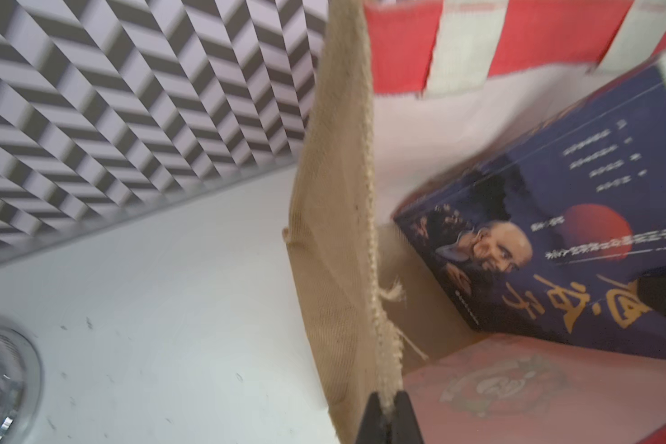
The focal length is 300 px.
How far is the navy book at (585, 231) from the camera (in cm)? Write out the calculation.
Actual span ≈ 14.8 cm
Opposite edges: (531, 132), (654, 356)
Span in pixels = sqrt((654 - 531)^2 + (356 - 132)^2) = 256 px
Distance = focal length * actual span / span in pixels = 300 * 14.8 / 256 = 17.3 cm
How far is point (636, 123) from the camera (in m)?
0.138
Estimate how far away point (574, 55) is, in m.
0.173
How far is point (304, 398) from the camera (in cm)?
33.1
